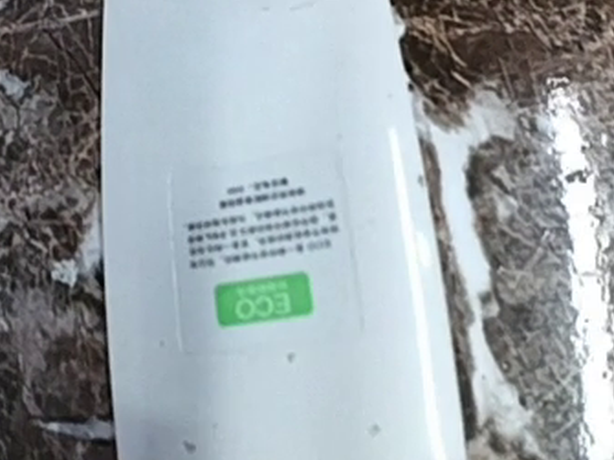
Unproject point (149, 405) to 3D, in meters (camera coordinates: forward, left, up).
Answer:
(0.094, 0.025, -0.028)

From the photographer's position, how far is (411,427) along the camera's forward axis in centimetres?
8.9

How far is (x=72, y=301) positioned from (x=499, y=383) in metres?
0.082

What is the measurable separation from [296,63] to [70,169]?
54mm

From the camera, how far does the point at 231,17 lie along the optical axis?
0.108m

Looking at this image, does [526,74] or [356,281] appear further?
[526,74]

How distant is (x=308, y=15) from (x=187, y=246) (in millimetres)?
45

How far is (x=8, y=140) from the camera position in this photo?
0.127 metres

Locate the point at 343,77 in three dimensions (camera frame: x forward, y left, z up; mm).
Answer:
(102, -6, 25)

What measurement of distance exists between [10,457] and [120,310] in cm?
4.6

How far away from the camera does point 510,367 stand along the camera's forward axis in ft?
0.349

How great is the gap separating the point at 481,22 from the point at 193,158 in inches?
2.57

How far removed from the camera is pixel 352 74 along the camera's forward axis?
0.335 ft

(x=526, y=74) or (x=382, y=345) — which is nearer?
(x=382, y=345)

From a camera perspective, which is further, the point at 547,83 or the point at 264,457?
the point at 547,83

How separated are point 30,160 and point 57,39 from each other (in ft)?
0.097

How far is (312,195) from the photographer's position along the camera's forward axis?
98mm

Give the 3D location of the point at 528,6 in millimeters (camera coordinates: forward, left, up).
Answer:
(121, -47, 46)

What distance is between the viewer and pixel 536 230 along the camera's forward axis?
0.364ft

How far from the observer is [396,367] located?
91mm

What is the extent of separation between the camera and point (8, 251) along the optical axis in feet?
0.399
